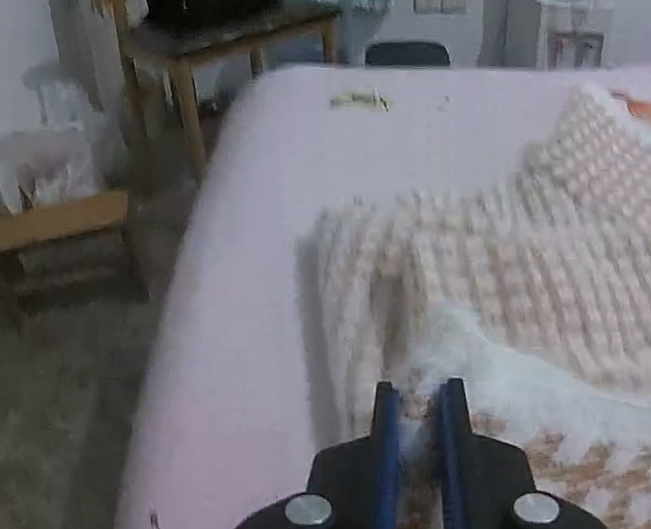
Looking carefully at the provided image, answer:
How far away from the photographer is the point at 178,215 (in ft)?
4.09

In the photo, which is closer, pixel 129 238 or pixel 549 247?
pixel 549 247

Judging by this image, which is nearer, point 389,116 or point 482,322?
point 482,322

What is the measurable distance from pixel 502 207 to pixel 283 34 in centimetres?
86.1

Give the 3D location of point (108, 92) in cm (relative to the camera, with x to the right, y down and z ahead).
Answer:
(-62.9, -48.2, 148.7)

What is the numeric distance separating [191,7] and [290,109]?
0.67m

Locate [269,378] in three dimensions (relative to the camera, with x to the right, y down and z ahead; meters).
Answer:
(-0.027, 0.053, 0.262)

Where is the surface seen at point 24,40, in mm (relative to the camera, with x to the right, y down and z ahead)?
(-836, -592, 1299)

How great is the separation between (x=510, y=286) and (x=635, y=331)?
64 millimetres

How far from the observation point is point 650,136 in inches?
14.62

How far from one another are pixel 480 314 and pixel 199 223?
0.23 meters

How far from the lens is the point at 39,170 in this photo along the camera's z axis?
1232mm

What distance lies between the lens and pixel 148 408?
0.880ft

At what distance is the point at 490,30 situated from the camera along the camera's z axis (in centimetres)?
167.3

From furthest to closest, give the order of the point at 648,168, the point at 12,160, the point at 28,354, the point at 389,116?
the point at 12,160 → the point at 28,354 → the point at 389,116 → the point at 648,168

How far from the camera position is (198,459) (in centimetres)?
23.1

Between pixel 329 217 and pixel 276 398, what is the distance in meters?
0.11

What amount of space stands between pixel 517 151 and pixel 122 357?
0.75 metres

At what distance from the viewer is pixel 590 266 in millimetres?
254

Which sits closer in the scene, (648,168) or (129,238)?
(648,168)

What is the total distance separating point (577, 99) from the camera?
0.38 metres

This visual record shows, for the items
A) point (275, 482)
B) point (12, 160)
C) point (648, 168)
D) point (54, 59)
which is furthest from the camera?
point (54, 59)

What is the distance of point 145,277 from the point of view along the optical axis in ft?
3.39
